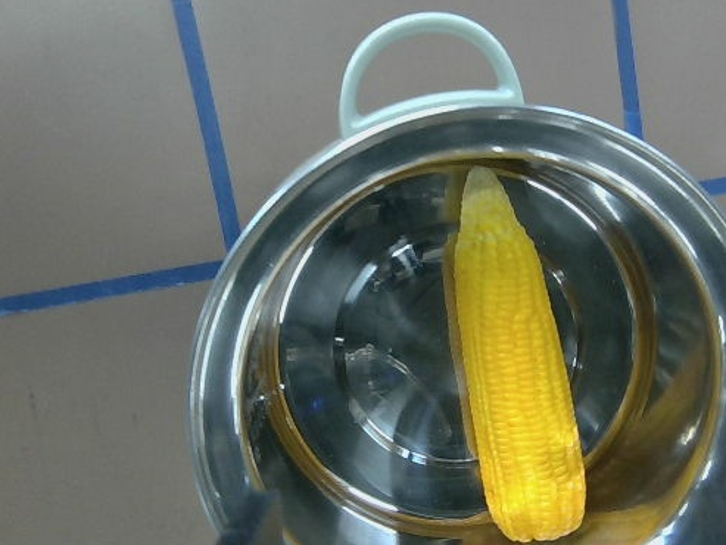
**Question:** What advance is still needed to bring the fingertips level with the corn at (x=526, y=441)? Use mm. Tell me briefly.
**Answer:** 148 mm along the approach axis.

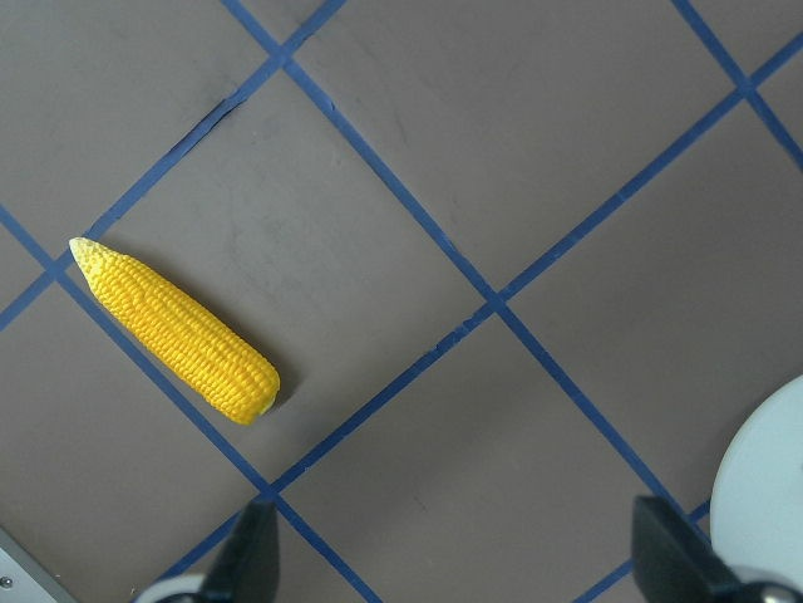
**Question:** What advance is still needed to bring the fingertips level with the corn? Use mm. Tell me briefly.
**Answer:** 245 mm along the approach axis.

